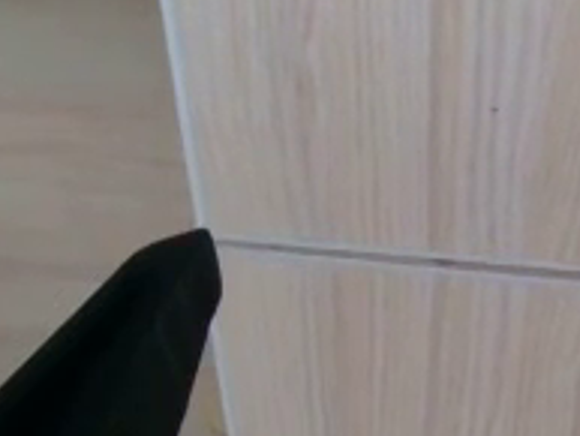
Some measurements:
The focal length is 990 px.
How much farther point [470, 383] is than point [196, 79] from the camera: 2.7 inches.
From where the picture was taken, point [362, 199] is about 15.2 inches away.
Point [359, 70] sits 13.8 inches from the camera.
Of the pair point [503, 55] and point [578, 293], the one farther out is point [578, 293].
Between point [362, 199] and point [196, 79], the distance is 2.8 inches.
The range from the camera to point [395, 61] is 13.6 inches.
The segment joining point [395, 61] and point [359, 70] has a length of 0.5 inches.
